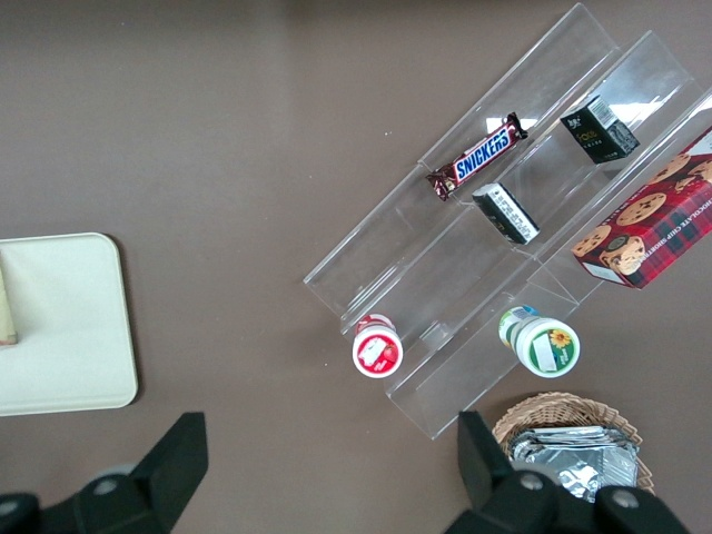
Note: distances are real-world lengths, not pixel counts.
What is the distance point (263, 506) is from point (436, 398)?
0.317 meters

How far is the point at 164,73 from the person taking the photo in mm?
600

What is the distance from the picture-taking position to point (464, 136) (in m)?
0.599

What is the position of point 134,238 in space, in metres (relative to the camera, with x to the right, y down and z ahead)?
(-0.324, -0.036, 0.628)

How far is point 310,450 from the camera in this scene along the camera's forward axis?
65.4 centimetres

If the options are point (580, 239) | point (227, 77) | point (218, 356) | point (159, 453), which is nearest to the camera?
point (159, 453)

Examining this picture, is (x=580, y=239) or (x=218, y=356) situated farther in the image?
(x=218, y=356)

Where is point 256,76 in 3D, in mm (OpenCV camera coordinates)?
(-144, -254, 599)

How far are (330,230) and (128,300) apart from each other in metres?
0.309

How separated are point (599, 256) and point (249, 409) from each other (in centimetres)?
50.4

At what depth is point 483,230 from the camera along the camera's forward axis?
61.5 cm

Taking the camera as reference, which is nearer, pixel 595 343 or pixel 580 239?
pixel 580 239

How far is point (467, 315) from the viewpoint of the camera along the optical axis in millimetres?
599

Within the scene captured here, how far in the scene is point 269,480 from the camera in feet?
2.168

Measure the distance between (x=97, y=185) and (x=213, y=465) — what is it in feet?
1.430

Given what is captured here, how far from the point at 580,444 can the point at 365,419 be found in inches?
11.28

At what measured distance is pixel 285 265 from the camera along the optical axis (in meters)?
0.627

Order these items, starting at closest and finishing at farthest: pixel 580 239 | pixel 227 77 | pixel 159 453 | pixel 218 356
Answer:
pixel 159 453, pixel 580 239, pixel 227 77, pixel 218 356

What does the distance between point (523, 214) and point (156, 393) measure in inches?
22.17

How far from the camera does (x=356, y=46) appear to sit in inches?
23.27

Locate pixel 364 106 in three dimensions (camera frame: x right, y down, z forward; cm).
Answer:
(0.2, -21.5, 60.1)

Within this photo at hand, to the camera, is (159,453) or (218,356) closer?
(159,453)

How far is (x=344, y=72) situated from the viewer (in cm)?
59.5
